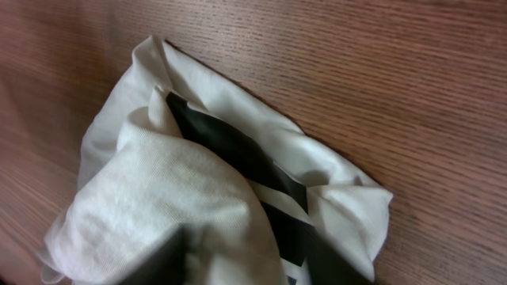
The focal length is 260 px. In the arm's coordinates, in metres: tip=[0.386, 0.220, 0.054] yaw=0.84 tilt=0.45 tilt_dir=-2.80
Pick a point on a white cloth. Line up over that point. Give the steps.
White cloth: at (157, 184)
Spot straight below the gripper: (250, 235)
Offset right in the picture ≈ -0.032 m
Offset up in the picture ≈ 0.018 m
Picture right, in the arm's axes = (cos(yaw), sin(yaw)) = (cos(0.84), sin(0.84)) = (0.667, 0.745)
Picture up, in the arm's axes = (-sin(yaw), cos(yaw)) = (-0.745, 0.667)
Move = offset right × picture right + offset up × picture up = -0.032 × (0.667, 0.745) + 0.018 × (-0.745, 0.667) = (-0.035, -0.012) m
Goal = tip + move = (0.386, 0.220) + (-0.035, -0.012) = (0.351, 0.208) m
Distance to move = √((-0.035)² + (-0.012)²) = 0.037 m
Lined up before moving (within 0.02 m)? 0.037 ≥ 0.02, so no
